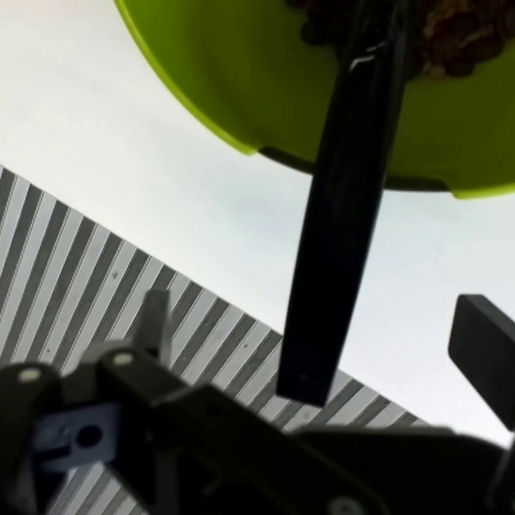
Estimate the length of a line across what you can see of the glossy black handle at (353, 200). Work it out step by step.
True size: about 1.9 cm
Endpoints: (309, 191), (378, 206)
Size in pixels = sqrt((378 - 309)^2 + (206 - 191)^2) = 71 px
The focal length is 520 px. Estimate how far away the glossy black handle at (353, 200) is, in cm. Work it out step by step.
Distance from the camera = focal length * true size / size in pixels = 520 * 1.9 / 71 = 13.9 cm
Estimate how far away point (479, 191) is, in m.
0.15
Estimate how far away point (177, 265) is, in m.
0.30
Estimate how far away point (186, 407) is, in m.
0.09
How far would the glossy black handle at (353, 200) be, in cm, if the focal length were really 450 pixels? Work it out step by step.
Distance from the camera = focal length * true size / size in pixels = 450 * 1.9 / 71 = 12.0 cm
